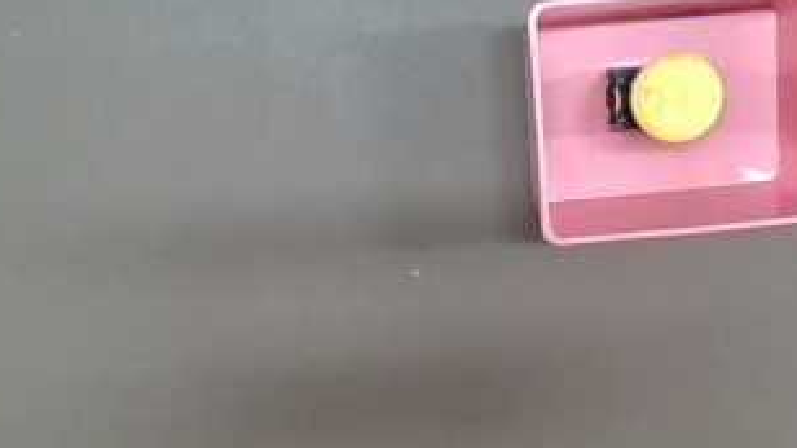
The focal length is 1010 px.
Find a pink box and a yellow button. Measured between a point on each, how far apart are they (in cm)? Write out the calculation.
Pink box: at (689, 213), depth ≈ 48.1 cm
Yellow button: at (676, 99), depth ≈ 43.0 cm
Difference across the image ≈ 5.1 cm
Depth difference = 48.1 − 43.0 = 5.1 cm
Distance = √(difference across the image² + depth difference²) = √(5.1² + 5.1²) = 7.2 cm
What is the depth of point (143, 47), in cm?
50.5
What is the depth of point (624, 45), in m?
0.505
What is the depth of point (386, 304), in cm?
53.2
